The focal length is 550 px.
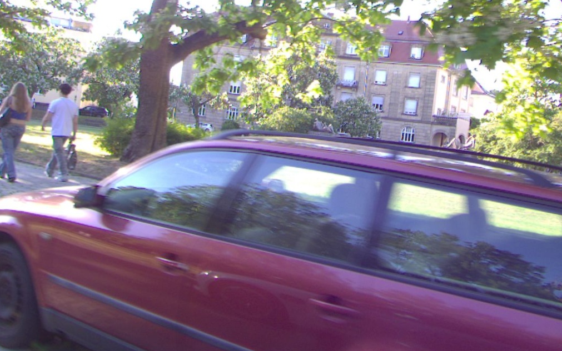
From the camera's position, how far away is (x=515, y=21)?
582 centimetres

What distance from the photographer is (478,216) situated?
2.82 meters

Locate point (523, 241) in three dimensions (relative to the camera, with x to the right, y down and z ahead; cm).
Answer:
(144, 38, 314)

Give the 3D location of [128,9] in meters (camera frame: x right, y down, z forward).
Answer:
(-3.34, -3.55, 12.41)

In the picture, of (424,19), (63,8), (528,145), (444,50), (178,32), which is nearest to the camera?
(444,50)

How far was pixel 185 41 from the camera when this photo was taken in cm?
1219

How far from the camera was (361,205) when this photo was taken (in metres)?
3.57

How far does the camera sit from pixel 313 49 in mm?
15880

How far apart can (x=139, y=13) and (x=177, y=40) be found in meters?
2.00

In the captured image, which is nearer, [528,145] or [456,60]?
[456,60]

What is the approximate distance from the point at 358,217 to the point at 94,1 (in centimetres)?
1540

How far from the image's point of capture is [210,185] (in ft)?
9.42

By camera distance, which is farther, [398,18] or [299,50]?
[299,50]

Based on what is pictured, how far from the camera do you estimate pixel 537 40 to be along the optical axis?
7049 mm

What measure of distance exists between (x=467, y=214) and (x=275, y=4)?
8.40 metres

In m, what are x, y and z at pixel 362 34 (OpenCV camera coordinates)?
(2.16, -3.61, 14.21)

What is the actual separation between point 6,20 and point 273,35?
9.75 m

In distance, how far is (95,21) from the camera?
64.8 ft

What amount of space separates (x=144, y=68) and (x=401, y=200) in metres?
10.5

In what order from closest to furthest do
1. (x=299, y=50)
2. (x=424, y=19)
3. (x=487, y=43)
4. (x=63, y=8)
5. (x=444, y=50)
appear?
1. (x=487, y=43)
2. (x=444, y=50)
3. (x=424, y=19)
4. (x=299, y=50)
5. (x=63, y=8)

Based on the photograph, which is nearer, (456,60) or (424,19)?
(456,60)

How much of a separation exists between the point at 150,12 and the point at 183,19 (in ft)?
5.78

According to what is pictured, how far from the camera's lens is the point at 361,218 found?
385 cm
